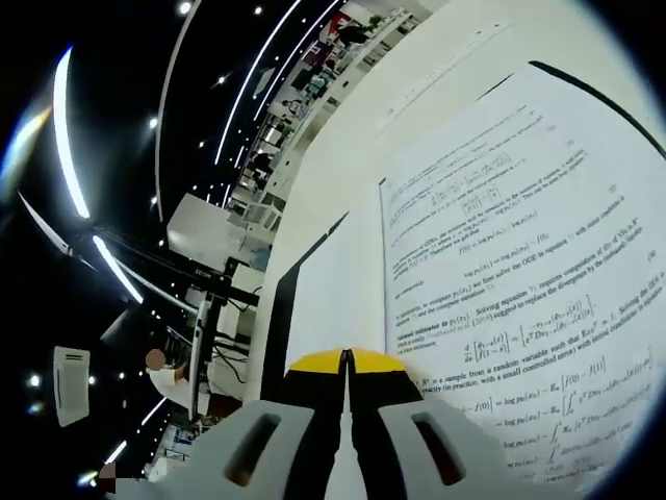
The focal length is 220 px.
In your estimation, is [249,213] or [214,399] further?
[249,213]

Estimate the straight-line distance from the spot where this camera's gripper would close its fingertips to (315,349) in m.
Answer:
0.075

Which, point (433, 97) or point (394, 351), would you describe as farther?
point (433, 97)

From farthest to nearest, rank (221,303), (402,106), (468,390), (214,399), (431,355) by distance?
(214,399) → (221,303) → (402,106) → (431,355) → (468,390)

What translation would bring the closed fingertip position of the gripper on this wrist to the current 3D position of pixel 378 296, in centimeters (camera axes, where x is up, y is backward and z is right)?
(3.5, -1.5, 2.0)

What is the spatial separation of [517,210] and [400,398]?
92 mm

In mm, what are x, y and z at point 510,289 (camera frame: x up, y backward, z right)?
(-14, -68, 67)

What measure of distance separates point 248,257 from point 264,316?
13.006 ft

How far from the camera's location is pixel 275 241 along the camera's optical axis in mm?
620

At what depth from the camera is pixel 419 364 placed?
9.2 cm

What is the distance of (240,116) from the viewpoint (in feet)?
14.620

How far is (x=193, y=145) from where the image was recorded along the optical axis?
3.279 metres

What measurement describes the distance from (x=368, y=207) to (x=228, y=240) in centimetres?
433.5

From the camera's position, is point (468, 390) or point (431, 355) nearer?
point (468, 390)

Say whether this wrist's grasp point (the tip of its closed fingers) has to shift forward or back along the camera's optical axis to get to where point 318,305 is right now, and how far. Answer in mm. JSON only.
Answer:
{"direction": "forward", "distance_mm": 92}

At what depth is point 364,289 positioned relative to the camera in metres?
0.157

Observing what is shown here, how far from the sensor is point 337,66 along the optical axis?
2.717 metres

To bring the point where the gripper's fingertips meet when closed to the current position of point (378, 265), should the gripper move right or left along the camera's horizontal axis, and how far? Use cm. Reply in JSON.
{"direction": "right", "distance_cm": 2.1}

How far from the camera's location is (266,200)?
9.676 feet

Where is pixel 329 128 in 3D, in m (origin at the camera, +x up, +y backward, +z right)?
(0.427, -0.658, -0.042)

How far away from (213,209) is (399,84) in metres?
4.653

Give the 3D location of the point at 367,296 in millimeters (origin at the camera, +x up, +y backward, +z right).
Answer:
(-29, -150, 18)

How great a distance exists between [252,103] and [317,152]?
5.809 metres

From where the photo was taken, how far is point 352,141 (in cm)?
36.0

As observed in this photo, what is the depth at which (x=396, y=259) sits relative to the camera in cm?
13.7

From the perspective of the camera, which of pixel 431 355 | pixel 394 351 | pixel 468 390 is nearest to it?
pixel 468 390

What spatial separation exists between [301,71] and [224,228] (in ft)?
13.689
